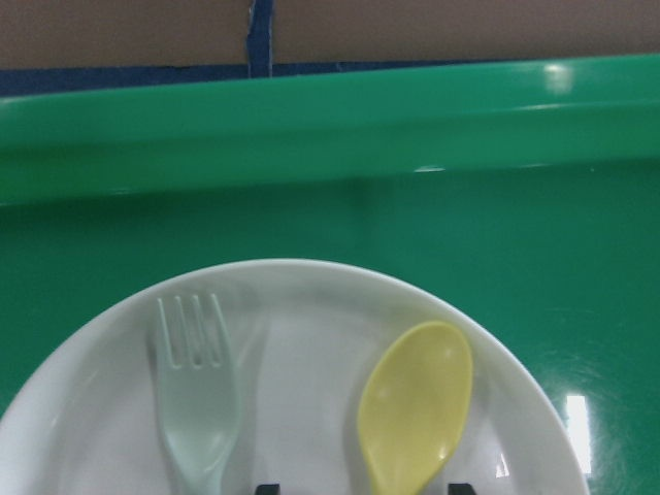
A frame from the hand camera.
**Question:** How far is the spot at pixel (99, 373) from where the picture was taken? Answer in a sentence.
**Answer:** The spot at pixel (99, 373) is at a depth of 151 millimetres.

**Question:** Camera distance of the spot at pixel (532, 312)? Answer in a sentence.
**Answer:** The camera sees the spot at pixel (532, 312) at a depth of 163 millimetres.

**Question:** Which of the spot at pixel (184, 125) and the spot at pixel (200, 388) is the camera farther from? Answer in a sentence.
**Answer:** Ranking the spot at pixel (184, 125) and the spot at pixel (200, 388) by depth, the farther comes out as the spot at pixel (200, 388).

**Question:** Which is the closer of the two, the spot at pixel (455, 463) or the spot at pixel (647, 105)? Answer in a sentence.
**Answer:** Between the spot at pixel (455, 463) and the spot at pixel (647, 105), the one more in the foreground is the spot at pixel (647, 105).

